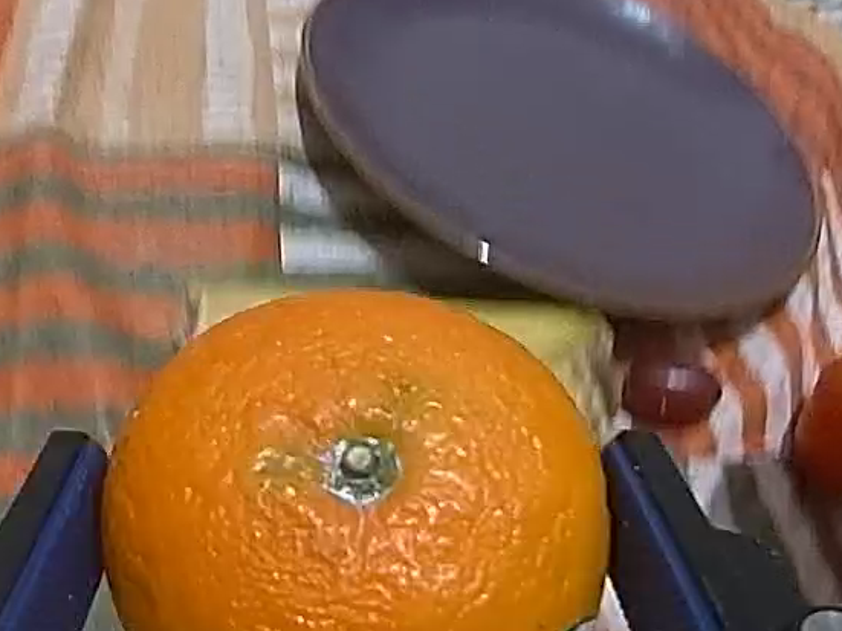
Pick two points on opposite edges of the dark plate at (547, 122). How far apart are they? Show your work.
Actual span ≈ 19.2 cm
Edge pixels: (314, 13), (812, 254)
Span in the image = √((812 - 314)² + (254 - 13)²) = 553 px
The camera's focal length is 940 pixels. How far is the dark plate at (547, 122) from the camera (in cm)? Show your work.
Depth = focal length × actual span / span in the image = 940 × 19.2 / 553 = 32.6 cm
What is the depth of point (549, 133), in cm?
33.3
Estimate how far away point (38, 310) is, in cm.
24.1
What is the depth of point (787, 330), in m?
0.282
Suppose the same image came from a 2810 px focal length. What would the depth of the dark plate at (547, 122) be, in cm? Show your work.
Depth = focal length × actual span / span in the image = 2810 × 19.2 / 553 = 97.6 cm
